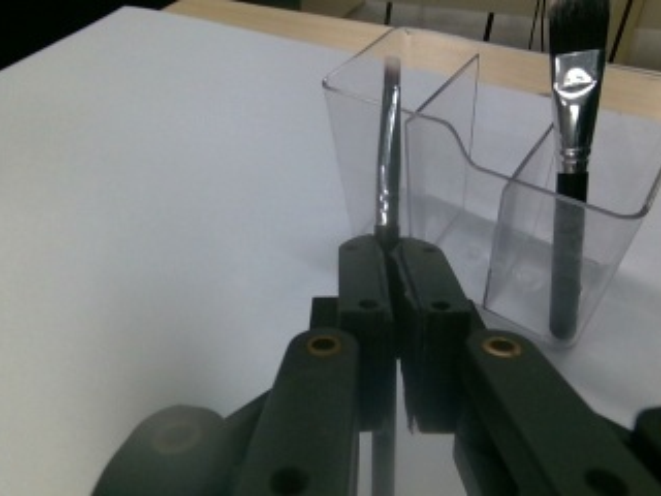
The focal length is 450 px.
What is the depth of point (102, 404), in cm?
21.5
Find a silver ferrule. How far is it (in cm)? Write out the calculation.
Location: (579, 67)
Edges: (578, 52), (578, 172)
Apparent span = 172 − 52 = 120 px
Physical span ≈ 4.4 cm
Distance from the camera = focal length × physical span / apparent span = 450 × 4.4 / 120 = 16.5 cm
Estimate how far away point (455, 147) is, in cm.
15.9
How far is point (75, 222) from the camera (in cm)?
30.5
